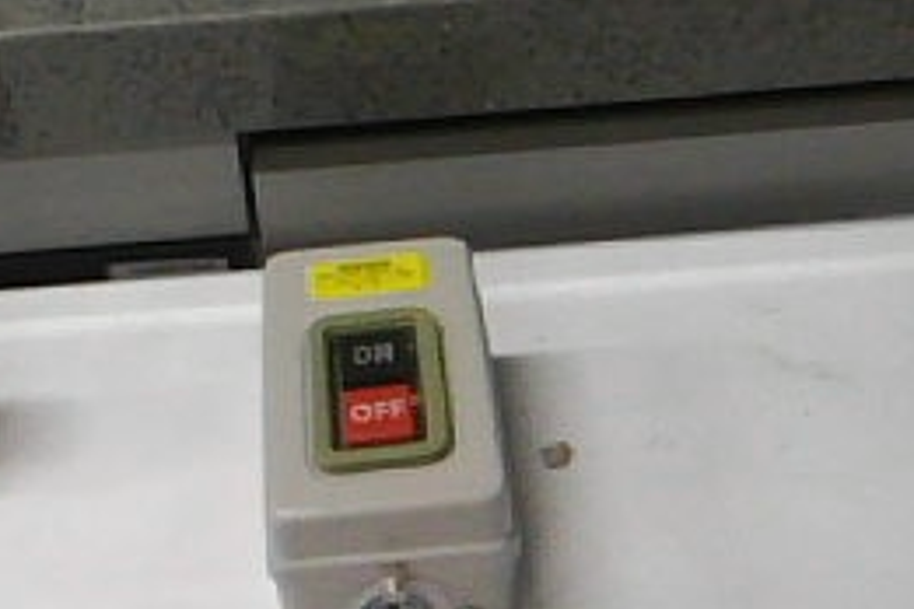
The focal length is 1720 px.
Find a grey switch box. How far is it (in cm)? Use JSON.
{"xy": [386, 456], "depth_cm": 39.9}
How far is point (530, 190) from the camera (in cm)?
53.5
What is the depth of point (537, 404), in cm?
48.3
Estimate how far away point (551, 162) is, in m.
0.528
